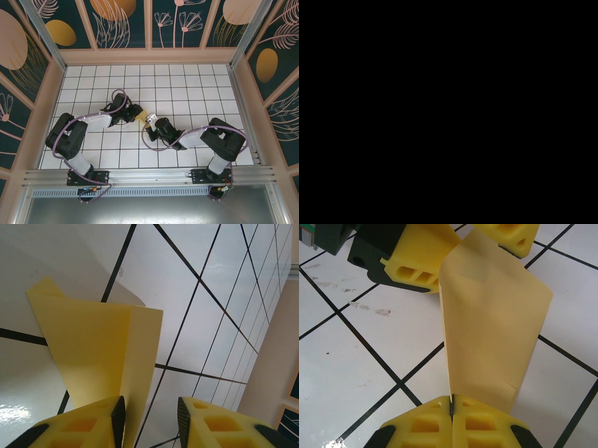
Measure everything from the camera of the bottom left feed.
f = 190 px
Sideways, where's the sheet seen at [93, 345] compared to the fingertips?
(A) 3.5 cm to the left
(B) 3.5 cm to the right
A
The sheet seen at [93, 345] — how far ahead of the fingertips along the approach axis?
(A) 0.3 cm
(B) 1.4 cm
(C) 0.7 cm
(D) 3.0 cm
D
